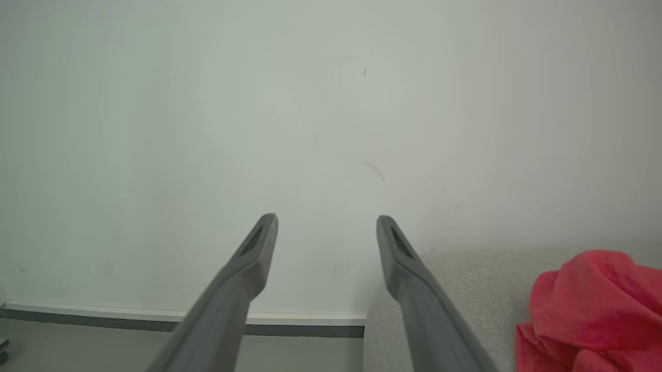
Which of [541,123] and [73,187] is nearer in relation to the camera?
[541,123]

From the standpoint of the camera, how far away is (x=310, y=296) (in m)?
0.60

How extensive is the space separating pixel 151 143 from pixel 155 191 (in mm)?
97

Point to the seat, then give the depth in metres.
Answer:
[466, 289], 0.296 metres

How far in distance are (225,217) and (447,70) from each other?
0.49m

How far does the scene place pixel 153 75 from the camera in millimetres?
417

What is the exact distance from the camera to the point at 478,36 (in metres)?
0.37

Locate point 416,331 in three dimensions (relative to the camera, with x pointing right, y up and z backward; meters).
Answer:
(0.024, -0.034, -0.069)

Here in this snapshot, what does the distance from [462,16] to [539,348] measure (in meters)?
0.43

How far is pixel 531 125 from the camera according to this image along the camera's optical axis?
41.9cm

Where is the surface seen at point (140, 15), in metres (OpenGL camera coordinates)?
(-0.300, 0.305, -0.381)

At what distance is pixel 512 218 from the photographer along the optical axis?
1.620ft

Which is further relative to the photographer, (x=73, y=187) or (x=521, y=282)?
(x=73, y=187)

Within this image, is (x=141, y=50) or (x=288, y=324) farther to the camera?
(x=288, y=324)

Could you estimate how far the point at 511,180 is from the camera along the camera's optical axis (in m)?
0.46

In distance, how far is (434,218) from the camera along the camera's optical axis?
50.4 cm

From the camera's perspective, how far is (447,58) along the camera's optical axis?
38.7cm

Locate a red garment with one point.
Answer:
(589, 305)

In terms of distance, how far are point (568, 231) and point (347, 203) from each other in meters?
0.46
